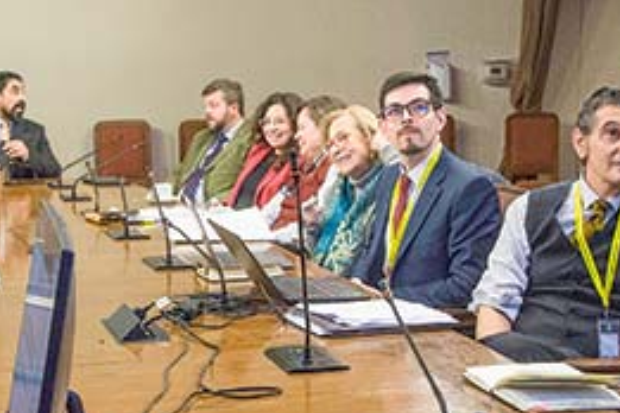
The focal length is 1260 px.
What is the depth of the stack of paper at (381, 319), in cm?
276.6
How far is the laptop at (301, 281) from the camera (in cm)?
307.1
